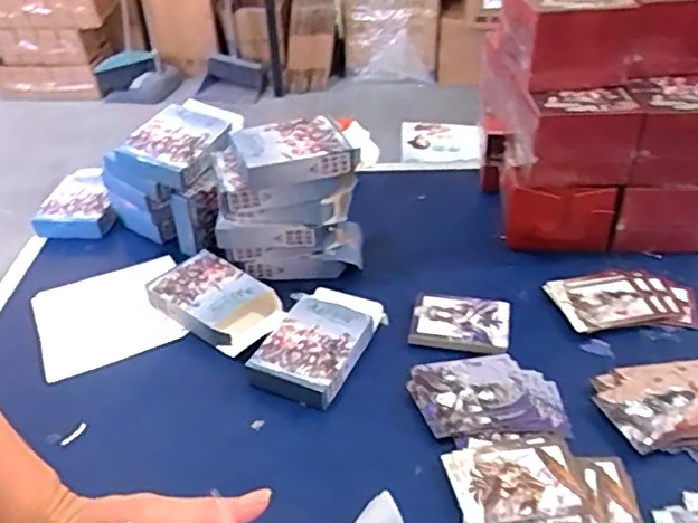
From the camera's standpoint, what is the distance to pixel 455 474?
0.499 meters

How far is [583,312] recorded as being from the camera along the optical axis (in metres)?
0.643

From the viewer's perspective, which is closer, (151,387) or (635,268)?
(151,387)

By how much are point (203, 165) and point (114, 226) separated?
0.182 m

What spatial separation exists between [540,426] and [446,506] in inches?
4.31

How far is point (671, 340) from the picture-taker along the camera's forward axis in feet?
2.047

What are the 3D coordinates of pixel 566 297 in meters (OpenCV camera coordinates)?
(0.219, 0.037, 0.660)

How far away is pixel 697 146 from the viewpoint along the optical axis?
2.214 ft

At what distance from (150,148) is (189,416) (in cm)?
28.5

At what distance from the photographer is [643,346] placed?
61.7 centimetres

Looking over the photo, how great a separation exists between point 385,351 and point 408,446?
0.116 metres

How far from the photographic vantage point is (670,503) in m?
0.479

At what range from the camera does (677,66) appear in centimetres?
72.7

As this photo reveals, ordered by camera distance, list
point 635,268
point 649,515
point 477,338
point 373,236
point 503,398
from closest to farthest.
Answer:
point 649,515 < point 503,398 < point 477,338 < point 635,268 < point 373,236

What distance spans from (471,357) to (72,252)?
0.477 m

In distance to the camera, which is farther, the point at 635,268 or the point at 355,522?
the point at 635,268

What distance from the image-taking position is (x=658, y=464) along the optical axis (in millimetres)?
511

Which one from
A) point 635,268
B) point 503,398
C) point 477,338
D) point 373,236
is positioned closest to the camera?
point 503,398

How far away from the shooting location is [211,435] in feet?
1.838

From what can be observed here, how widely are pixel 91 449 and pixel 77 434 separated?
0.062 ft

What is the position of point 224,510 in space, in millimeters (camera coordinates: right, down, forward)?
(-67, 134, 365)

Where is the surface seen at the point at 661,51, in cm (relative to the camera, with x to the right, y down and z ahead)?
(35.7, -24.0, 74.0)

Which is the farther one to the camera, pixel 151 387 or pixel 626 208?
pixel 626 208
